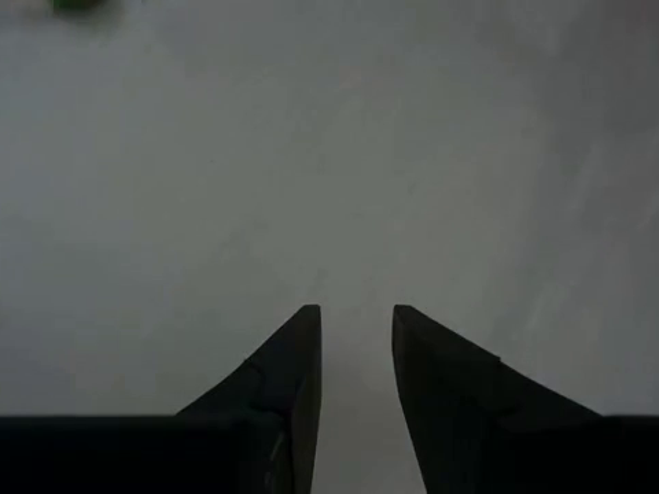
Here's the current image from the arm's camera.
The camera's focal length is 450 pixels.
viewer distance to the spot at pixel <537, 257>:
21.0 centimetres
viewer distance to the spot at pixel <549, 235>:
21.4 centimetres
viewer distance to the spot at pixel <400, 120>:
23.2 centimetres
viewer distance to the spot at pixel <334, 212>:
21.6 centimetres
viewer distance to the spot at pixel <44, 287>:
20.2 centimetres
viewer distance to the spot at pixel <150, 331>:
19.7 centimetres
